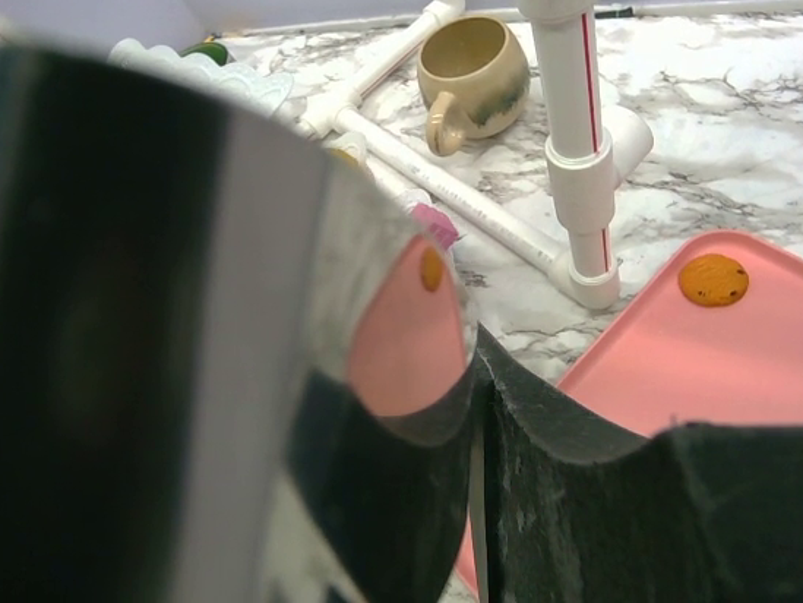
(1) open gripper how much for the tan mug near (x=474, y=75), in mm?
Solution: Around 96 mm
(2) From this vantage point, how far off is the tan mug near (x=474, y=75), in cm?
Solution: Around 48.5 cm
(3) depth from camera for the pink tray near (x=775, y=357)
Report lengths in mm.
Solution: Around 366 mm
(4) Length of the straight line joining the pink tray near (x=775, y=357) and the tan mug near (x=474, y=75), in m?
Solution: Around 0.307 m
